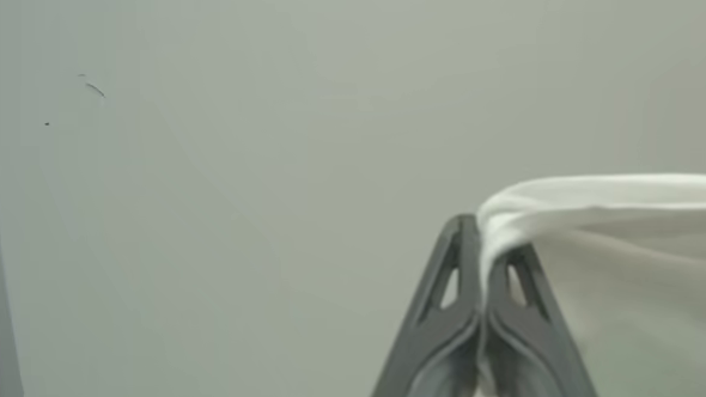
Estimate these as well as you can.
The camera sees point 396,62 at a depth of 0.594 metres.
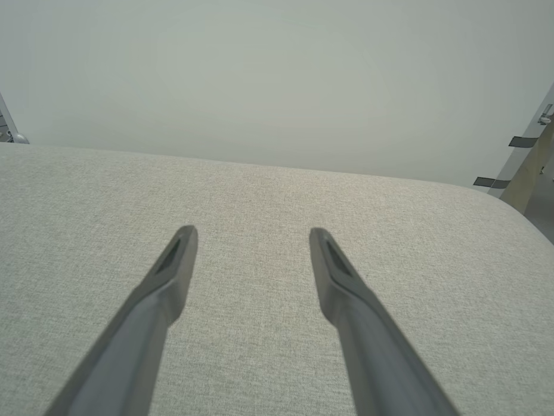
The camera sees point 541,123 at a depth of 0.554 metres.
